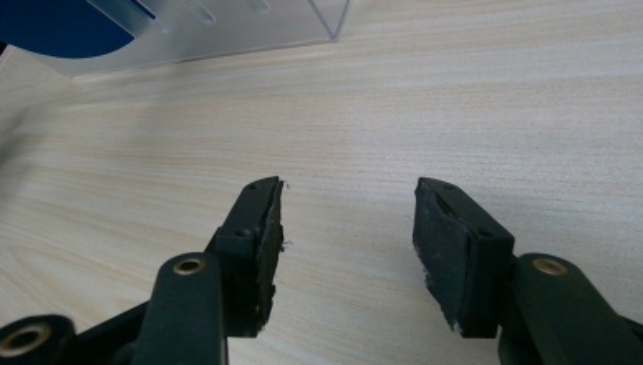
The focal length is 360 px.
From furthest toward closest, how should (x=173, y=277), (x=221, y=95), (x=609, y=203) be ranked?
(x=221, y=95) > (x=609, y=203) > (x=173, y=277)

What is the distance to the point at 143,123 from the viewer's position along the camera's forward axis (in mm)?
244

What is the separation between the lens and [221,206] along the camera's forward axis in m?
0.18

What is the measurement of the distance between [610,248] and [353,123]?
0.10m

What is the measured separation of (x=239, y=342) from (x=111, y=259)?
0.11 meters

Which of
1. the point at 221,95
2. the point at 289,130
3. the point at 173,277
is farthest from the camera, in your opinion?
the point at 221,95

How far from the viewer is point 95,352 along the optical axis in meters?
0.06

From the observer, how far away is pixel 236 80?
21.3cm

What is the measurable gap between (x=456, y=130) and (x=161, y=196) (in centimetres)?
15.8

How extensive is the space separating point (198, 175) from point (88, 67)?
0.20 m

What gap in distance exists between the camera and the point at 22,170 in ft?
1.00

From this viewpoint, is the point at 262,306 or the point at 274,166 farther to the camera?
the point at 274,166

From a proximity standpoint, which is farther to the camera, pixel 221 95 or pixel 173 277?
pixel 221 95

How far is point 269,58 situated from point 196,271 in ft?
0.54

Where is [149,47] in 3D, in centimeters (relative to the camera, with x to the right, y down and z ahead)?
(-11.7, -9.2, 24.2)

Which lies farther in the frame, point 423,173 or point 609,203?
point 423,173

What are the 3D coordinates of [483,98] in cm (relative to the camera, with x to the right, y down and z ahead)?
(6.0, -3.1, 13.5)

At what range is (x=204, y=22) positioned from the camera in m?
0.20

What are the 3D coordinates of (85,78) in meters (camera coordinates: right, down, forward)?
(-0.214, -0.094, 0.321)

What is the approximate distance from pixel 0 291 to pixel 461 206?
0.31m

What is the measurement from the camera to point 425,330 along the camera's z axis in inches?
4.46

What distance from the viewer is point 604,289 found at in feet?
0.32

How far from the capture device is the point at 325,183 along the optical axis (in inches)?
6.02
